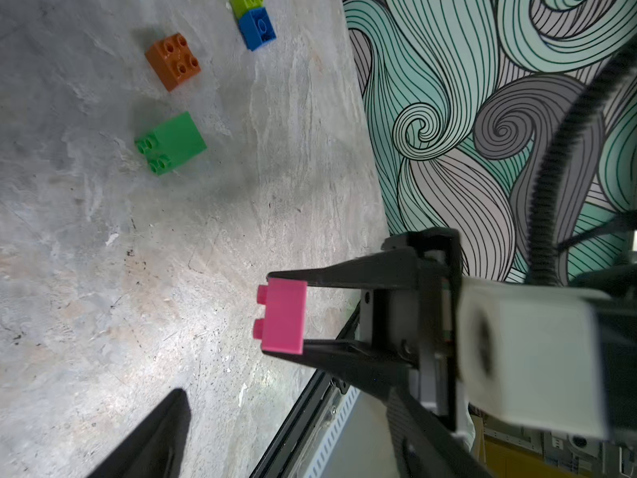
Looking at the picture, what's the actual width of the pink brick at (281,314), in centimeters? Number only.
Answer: 2.0
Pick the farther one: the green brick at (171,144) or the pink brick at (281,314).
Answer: green brick
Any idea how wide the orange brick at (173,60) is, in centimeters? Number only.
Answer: 3.8
